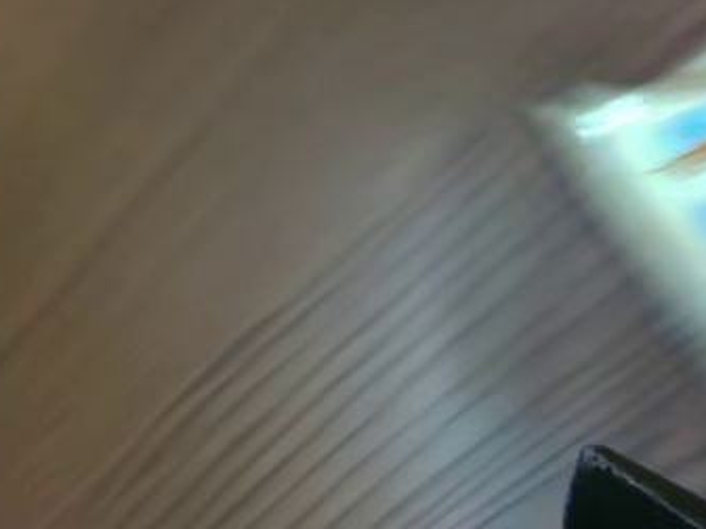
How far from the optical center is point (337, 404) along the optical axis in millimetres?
275

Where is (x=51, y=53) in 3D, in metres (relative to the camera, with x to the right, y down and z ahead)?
(-0.154, -0.109, 0.325)

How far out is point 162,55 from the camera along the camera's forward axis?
30.2 cm

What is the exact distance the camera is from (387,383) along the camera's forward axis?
26.8cm

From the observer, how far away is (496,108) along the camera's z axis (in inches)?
9.96

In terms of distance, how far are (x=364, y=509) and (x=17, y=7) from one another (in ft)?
0.99

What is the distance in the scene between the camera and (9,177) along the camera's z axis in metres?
0.34

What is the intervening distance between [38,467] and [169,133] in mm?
185

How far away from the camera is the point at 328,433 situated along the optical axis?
27.7 cm

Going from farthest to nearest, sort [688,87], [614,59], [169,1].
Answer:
1. [169,1]
2. [614,59]
3. [688,87]

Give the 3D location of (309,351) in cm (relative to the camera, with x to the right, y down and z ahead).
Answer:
(-1.8, 3.5, 27.9)

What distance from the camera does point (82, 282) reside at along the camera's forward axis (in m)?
0.32

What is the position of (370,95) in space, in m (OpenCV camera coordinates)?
(0.006, -0.066, 0.269)

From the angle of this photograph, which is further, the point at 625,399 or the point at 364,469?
the point at 364,469

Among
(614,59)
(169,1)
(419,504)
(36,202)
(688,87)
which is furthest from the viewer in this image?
(36,202)

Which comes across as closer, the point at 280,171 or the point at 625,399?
the point at 625,399

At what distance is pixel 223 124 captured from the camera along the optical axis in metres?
0.29

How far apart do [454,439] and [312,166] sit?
11.7 cm

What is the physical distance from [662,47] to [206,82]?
0.569 feet

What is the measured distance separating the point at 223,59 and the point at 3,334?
18.9 centimetres

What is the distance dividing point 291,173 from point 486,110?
8.0cm

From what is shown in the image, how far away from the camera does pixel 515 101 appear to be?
0.823 feet

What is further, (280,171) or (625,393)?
(280,171)
